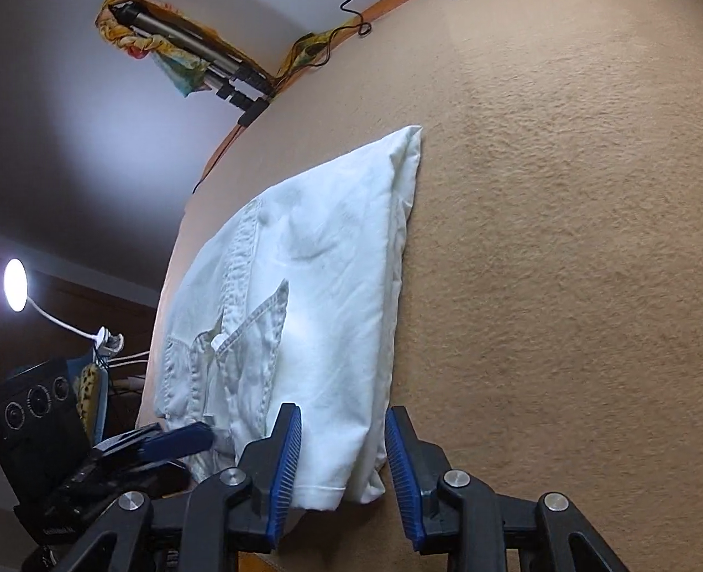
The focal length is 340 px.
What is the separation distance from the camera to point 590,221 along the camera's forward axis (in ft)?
0.360

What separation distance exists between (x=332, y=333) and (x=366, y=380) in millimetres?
30

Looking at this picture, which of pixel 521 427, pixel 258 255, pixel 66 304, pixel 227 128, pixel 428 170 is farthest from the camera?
pixel 66 304

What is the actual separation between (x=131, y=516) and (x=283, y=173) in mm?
323

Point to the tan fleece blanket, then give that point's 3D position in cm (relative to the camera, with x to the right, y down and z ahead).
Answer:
(581, 249), at (8.9, -1.6, 10.9)

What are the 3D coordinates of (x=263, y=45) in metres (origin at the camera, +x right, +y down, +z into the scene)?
(-0.135, -0.401, 0.443)

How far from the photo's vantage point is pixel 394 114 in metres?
0.223

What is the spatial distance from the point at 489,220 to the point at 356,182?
8.2cm

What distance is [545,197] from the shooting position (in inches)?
4.88

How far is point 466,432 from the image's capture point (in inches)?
4.77

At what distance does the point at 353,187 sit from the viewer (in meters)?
0.190

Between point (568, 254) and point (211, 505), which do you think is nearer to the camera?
point (211, 505)

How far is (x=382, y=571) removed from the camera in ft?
0.385

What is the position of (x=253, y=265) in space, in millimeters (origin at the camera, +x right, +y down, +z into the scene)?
(-64, -14, 218)

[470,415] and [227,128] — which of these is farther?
[227,128]

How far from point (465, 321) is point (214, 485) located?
0.110 metres

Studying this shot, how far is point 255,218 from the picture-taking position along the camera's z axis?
0.783ft

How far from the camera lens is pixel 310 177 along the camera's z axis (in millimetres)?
223
